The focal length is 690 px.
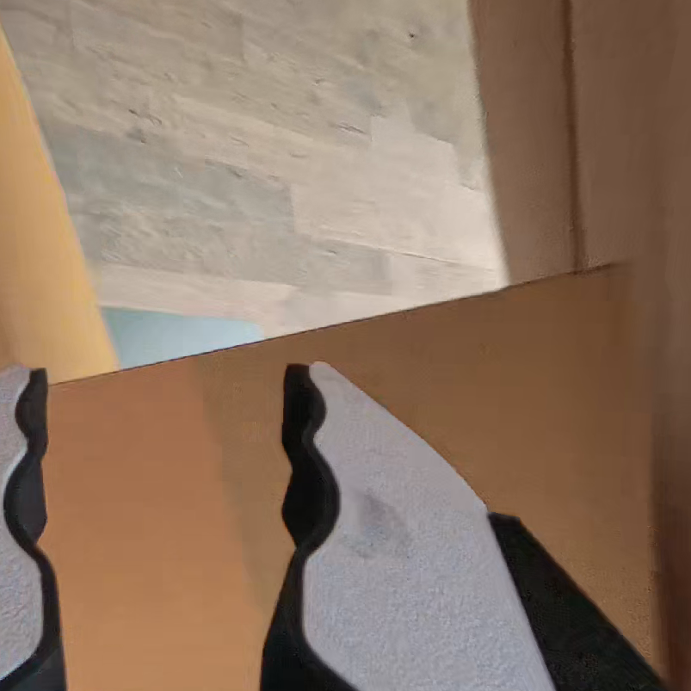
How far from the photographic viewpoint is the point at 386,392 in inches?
8.10

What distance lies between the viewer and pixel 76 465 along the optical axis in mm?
250

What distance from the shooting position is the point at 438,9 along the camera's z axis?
321.6cm

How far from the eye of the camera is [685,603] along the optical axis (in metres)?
0.242

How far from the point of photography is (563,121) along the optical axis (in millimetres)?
333

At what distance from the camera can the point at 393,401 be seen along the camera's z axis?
0.201m

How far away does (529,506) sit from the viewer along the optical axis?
198 mm

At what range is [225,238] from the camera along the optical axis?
1972 millimetres
